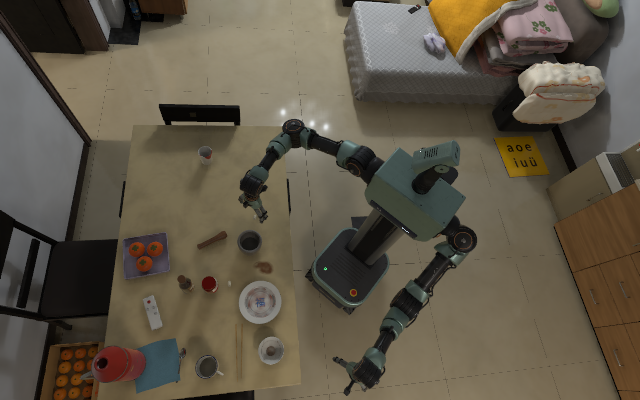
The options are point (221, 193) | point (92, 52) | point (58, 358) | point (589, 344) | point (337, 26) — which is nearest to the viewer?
point (221, 193)

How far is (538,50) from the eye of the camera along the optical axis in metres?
3.012

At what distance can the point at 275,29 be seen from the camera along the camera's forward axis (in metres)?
3.612

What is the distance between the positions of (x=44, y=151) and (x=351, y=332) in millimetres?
2223

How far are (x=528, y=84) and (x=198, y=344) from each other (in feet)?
9.786

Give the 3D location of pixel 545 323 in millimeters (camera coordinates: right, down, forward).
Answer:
(1683, 922, 2750)

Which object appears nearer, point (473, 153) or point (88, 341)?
point (88, 341)

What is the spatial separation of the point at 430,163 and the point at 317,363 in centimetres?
174.1

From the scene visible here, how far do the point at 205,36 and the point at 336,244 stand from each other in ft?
7.763

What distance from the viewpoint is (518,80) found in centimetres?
301.1

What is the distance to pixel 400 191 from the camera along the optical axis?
132.6 centimetres

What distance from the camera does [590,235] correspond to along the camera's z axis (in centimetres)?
272.3

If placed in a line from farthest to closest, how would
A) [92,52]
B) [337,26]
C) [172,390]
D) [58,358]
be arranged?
[337,26] → [92,52] → [58,358] → [172,390]

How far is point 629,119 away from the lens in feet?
9.444

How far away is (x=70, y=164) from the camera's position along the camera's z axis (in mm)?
2502

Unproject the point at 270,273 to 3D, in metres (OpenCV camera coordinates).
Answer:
(-0.246, 0.365, 1.829)

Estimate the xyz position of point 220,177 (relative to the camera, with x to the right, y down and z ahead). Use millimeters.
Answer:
(-542, -123, 2009)

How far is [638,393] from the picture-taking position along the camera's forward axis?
2411 mm

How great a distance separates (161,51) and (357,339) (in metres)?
2.917

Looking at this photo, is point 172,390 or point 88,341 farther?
point 88,341

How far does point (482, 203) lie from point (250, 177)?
2.386m

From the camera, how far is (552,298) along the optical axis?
284.6 cm

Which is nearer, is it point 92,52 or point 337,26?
point 92,52
